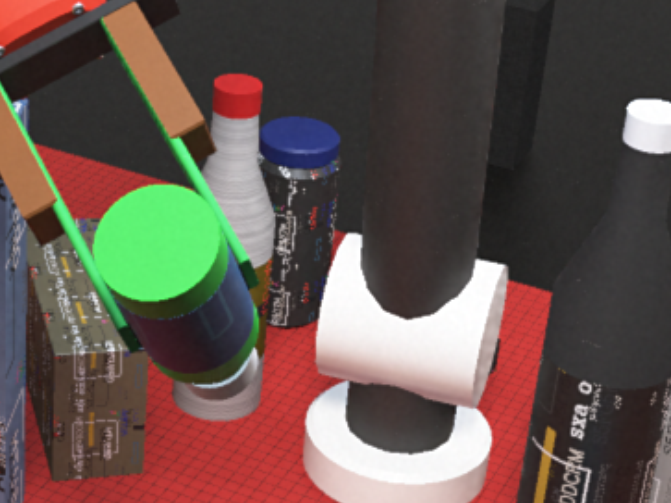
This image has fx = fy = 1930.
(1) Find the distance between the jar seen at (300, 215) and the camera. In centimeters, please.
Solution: 133
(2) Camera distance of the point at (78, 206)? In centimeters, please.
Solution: 152
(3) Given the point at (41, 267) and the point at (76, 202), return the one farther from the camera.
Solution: point at (76, 202)
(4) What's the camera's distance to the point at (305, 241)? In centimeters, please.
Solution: 134
